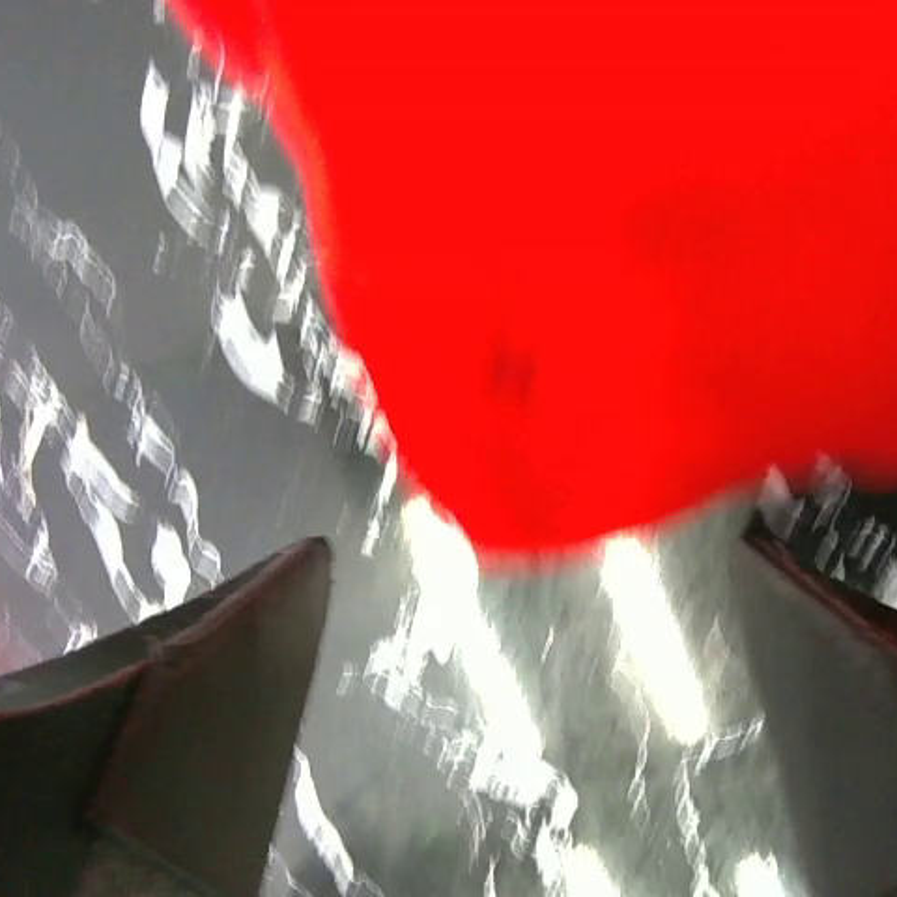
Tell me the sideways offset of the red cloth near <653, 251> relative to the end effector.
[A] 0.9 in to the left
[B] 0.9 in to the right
[B]
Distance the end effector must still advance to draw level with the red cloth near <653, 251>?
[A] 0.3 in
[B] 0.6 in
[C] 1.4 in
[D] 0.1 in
[C]
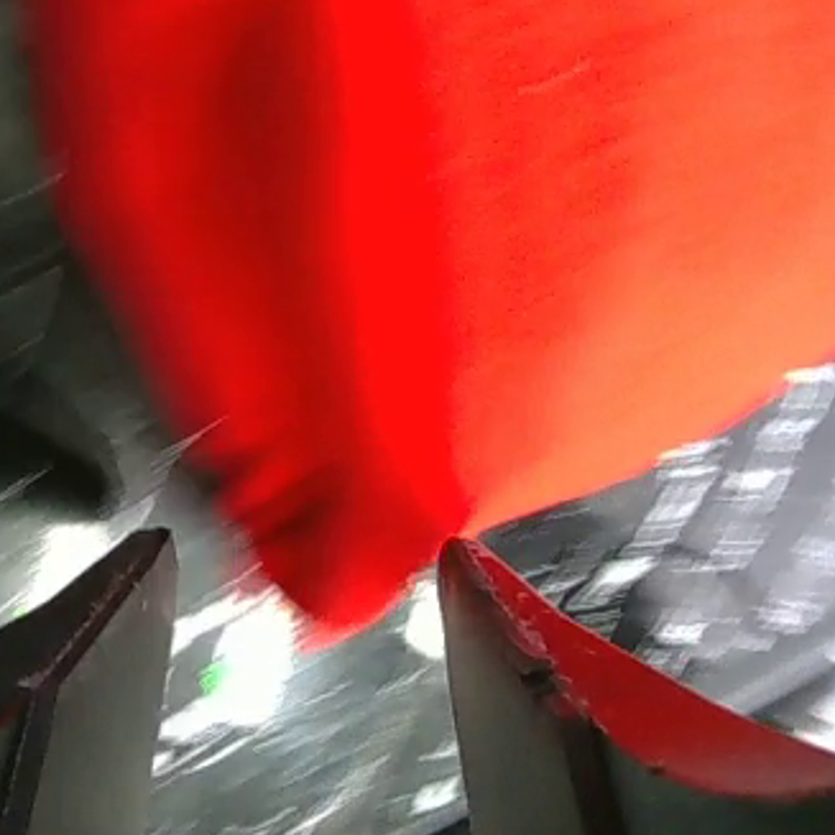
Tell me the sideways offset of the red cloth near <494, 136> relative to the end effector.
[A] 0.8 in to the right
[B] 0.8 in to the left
[A]
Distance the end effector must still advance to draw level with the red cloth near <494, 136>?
0.6 in
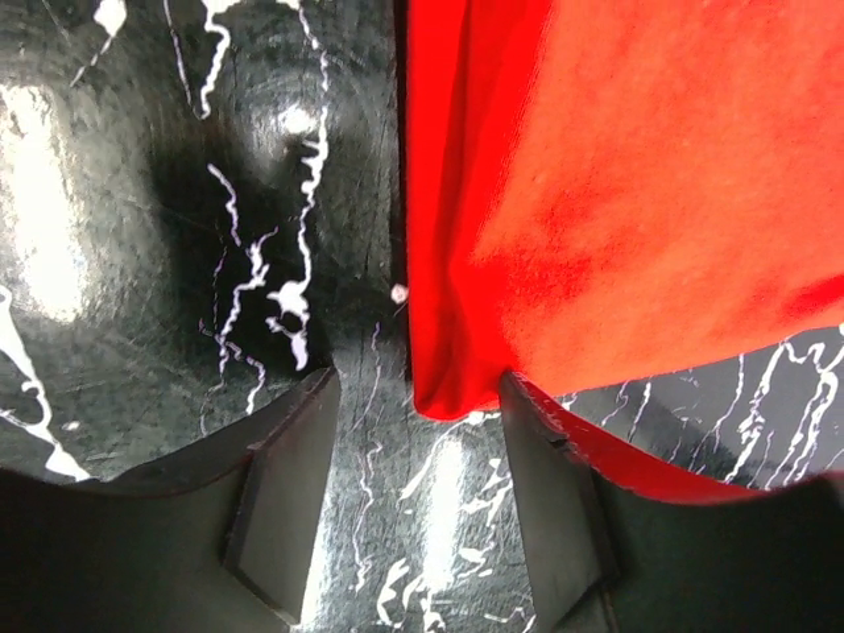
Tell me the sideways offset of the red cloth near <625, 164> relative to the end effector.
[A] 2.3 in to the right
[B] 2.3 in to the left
[A]
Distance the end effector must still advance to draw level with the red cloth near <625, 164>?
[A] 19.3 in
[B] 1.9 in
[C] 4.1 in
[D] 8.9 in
[B]
